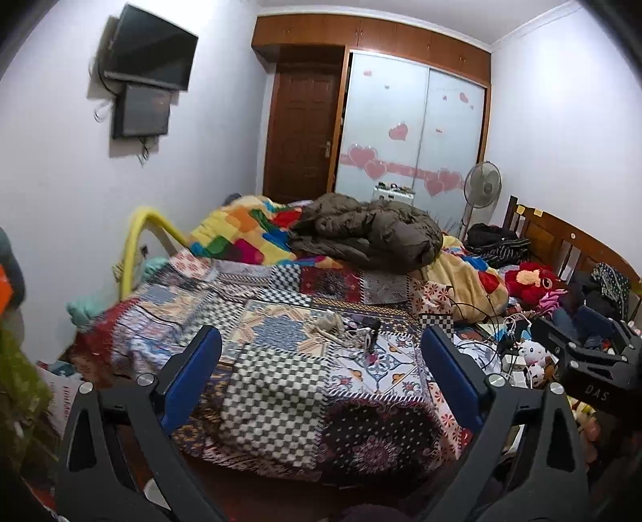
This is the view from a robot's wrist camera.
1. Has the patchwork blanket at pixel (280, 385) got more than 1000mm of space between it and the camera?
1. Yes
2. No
2.
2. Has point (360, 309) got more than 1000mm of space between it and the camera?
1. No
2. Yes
1.
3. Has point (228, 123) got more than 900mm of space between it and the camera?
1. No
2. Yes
2.
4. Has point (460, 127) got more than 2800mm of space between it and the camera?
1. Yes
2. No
2.
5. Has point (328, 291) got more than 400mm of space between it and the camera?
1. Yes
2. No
1.
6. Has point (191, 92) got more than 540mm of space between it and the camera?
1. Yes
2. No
1.
